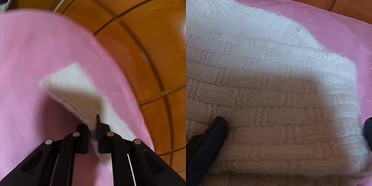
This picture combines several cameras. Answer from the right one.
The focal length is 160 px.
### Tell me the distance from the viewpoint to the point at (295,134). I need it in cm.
Roughly 11.5 centimetres.

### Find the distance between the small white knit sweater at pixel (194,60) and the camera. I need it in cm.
That's 13.9 centimetres.

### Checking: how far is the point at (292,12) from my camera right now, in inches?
About 12.0 inches.

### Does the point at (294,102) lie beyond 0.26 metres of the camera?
no

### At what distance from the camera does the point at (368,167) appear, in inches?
Depth: 4.0 inches.

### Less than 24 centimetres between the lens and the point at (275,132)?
yes

